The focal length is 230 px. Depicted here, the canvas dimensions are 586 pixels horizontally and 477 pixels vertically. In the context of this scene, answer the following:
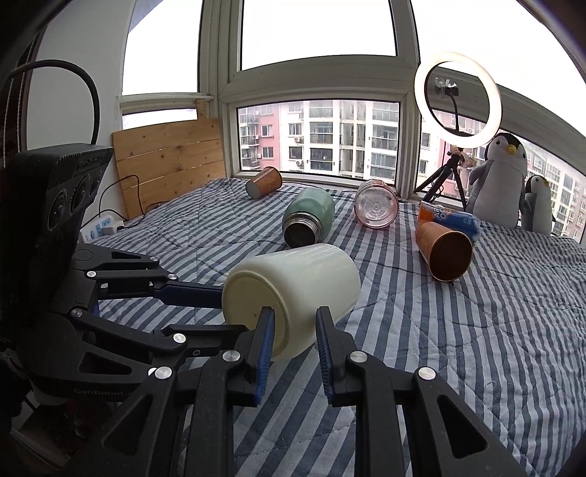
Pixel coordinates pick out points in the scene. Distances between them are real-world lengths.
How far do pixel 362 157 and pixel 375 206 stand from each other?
39.2cm

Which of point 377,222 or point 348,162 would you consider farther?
point 348,162

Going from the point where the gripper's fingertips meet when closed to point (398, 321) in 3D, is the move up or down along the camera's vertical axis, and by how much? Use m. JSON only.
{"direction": "down", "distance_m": 0.032}

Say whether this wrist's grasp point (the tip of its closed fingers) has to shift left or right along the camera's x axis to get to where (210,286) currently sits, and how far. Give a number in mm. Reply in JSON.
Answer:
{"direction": "left", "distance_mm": 62}

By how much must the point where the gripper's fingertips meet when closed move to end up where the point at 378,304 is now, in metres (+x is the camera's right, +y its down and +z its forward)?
(0.091, 0.018, 0.101)

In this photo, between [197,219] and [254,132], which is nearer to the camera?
[197,219]

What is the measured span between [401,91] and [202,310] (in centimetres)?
71.4

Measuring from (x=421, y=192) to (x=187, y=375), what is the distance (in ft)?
2.462

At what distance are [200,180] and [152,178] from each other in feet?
0.681

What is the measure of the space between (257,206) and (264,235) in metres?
0.165

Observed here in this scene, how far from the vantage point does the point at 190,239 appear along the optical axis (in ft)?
1.231

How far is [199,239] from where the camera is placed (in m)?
0.379

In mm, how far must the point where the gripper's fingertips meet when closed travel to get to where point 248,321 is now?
29

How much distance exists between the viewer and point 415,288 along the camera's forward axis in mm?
249

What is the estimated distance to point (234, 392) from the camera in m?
0.063

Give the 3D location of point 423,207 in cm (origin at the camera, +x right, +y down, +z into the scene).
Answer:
(22.7, -8.3, 34.4)

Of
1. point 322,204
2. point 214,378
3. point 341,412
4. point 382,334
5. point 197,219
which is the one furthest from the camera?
point 197,219

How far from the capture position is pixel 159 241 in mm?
372

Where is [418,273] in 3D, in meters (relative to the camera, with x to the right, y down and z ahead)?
(0.172, 0.026, 0.277)

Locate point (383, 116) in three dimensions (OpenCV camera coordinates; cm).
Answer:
(28.5, -43.9, 58.1)

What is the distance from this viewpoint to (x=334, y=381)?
0.069 meters

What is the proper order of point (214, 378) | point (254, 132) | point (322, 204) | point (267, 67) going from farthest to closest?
point (254, 132) → point (267, 67) → point (322, 204) → point (214, 378)

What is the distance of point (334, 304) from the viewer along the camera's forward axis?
0.449 feet

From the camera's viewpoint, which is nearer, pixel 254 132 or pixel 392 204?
pixel 392 204

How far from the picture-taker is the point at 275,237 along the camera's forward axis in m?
0.378

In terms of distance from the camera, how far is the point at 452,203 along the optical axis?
572 mm

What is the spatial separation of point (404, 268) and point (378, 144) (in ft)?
1.737
